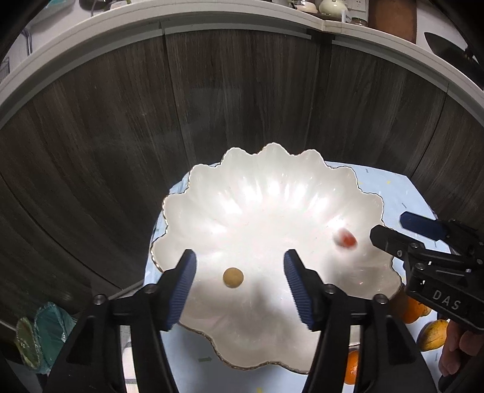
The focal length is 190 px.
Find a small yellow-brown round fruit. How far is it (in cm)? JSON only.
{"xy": [232, 276], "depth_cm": 20.9}
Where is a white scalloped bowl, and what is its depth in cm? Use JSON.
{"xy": [251, 208], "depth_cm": 27.4}
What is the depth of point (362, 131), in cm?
42.4
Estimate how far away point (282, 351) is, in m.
0.131
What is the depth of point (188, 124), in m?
0.347
